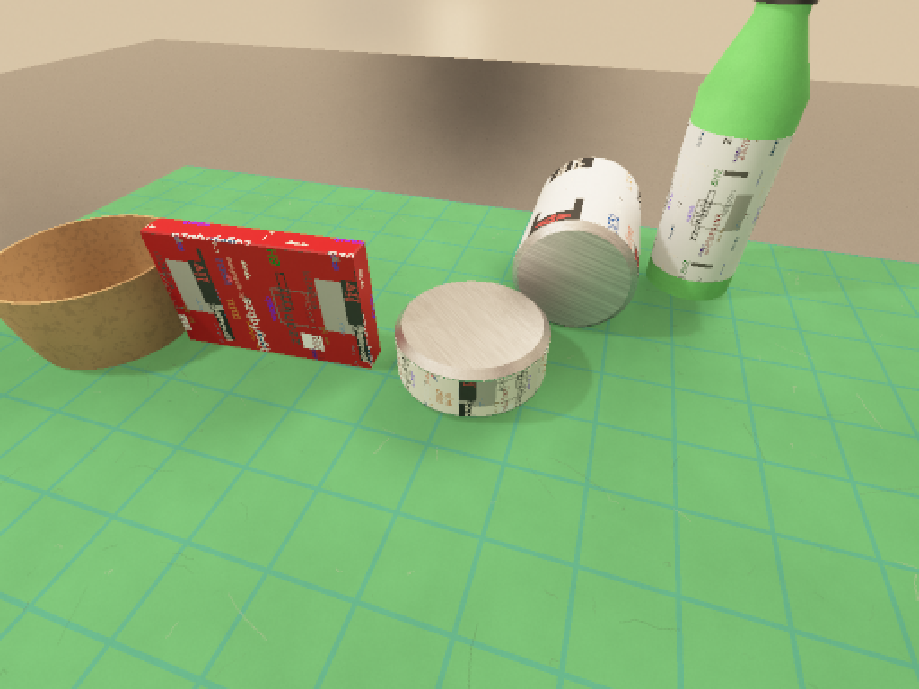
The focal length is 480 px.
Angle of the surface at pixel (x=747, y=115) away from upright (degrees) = 0
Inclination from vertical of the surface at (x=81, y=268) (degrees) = 7
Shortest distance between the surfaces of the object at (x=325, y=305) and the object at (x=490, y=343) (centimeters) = 1.4
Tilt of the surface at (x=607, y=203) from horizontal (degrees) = 19
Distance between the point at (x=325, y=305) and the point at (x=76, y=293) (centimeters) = 20.3
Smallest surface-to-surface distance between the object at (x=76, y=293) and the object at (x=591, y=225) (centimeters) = 20.2
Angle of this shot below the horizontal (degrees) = 41
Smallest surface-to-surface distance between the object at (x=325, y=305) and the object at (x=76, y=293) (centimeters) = 0.4
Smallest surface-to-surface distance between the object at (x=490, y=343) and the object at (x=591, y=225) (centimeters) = 1.0
